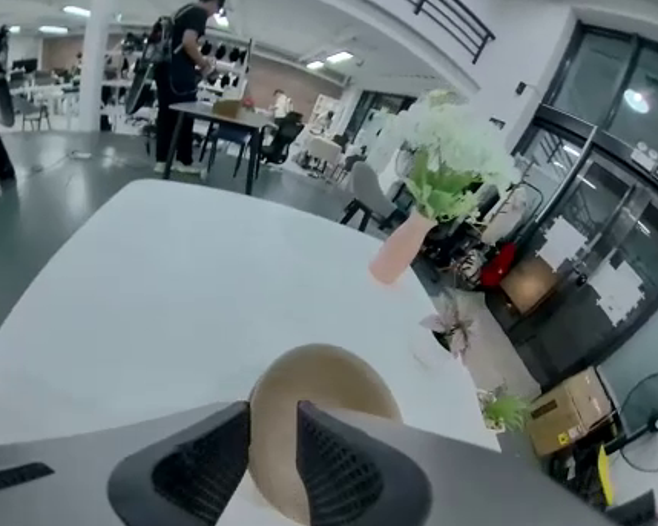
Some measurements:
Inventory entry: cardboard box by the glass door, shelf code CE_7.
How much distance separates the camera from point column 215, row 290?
Roughly 10.8 inches from the viewpoint.
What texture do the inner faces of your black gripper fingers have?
They have a textured, grid-like pattern of small ridges.
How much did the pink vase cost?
I can't tell the vase's price from this photo.
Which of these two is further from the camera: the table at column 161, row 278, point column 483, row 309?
point column 483, row 309
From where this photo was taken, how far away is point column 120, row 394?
Somewhere near 5.5 inches.
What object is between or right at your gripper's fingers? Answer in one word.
Bowl
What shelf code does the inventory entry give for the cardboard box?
The entry gives the shelf code CE_7.
